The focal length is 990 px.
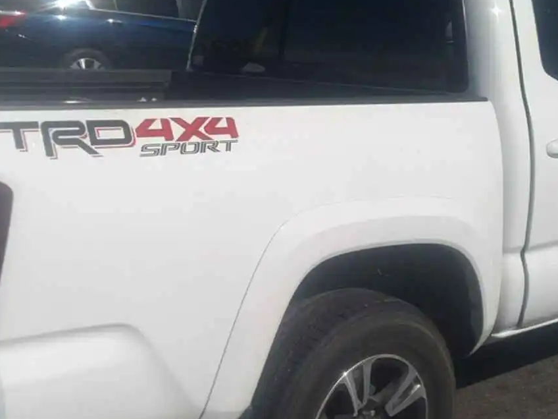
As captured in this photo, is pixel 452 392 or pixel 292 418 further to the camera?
pixel 452 392

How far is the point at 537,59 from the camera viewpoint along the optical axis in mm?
3460

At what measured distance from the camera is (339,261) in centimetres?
292

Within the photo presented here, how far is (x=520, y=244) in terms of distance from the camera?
342 centimetres

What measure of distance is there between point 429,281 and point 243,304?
992 mm

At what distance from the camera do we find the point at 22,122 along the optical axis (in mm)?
2190

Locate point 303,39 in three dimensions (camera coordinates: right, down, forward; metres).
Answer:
(0.10, -0.69, 4.06)

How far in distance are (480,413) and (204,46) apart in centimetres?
207

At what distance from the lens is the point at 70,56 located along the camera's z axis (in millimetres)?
11706

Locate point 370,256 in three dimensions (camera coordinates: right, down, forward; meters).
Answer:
(0.28, 0.14, 3.00)

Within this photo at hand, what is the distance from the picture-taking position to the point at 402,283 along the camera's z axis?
11.1ft

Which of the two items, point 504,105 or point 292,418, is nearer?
point 292,418

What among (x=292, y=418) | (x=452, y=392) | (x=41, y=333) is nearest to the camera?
(x=41, y=333)

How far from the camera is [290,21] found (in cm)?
412

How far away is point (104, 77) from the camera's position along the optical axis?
4458mm

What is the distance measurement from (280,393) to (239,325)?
29cm

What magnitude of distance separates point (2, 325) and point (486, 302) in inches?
68.8

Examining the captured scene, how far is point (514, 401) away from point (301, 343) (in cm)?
198

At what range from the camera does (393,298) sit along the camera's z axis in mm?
3097

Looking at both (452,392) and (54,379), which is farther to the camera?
(452,392)

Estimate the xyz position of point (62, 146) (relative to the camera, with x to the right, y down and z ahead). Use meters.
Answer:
(-0.48, -0.14, 2.22)

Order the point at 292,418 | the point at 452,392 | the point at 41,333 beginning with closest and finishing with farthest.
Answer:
the point at 41,333, the point at 292,418, the point at 452,392

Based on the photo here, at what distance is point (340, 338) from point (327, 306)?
12cm
